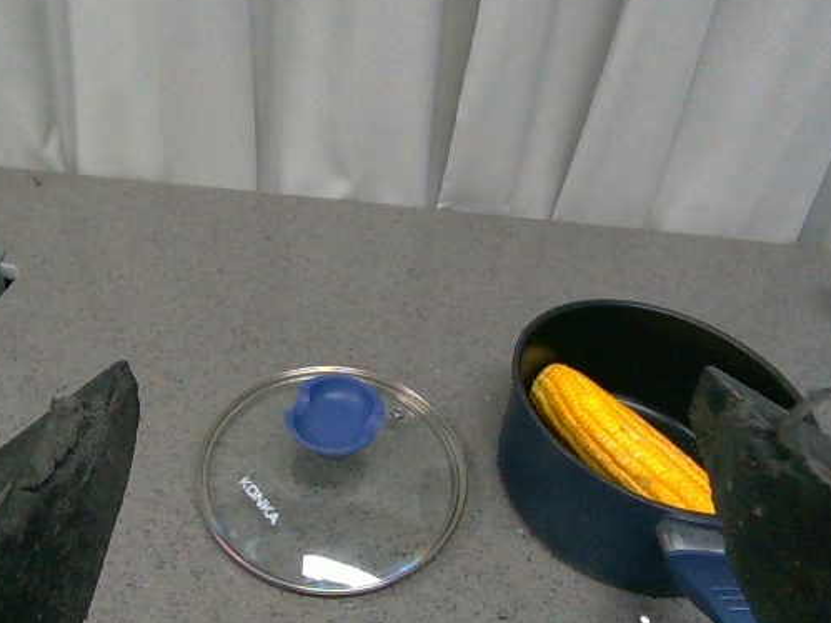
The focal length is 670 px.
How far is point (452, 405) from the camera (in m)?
0.48
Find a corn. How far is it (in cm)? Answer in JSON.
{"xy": [600, 428], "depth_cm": 38.7}
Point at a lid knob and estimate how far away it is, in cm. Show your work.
Location: (337, 413)
Edges: (297, 396), (376, 435)
Size in the image = √((376 - 297)² + (435 - 396)²) = 88 px
True size ≈ 5.5 cm
Distance from the camera = focal length · true size / size in the image = 670 · 5.5 / 88 = 41.9 cm
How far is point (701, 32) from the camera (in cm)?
59.2
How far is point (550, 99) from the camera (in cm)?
65.9
